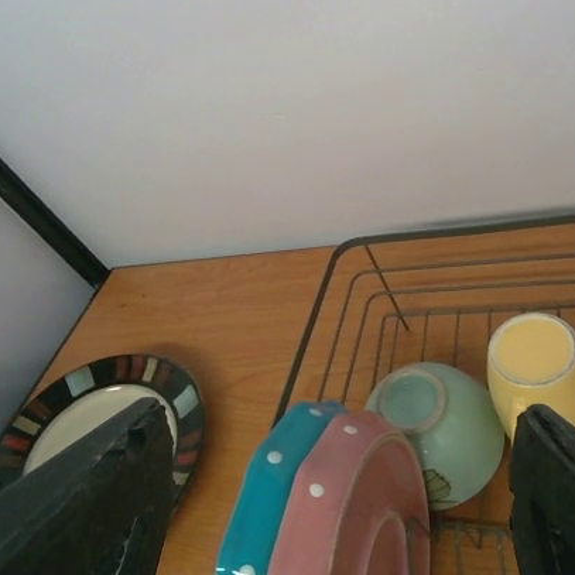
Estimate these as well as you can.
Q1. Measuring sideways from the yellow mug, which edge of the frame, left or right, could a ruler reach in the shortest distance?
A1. right

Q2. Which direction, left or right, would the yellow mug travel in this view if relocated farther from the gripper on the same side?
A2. right

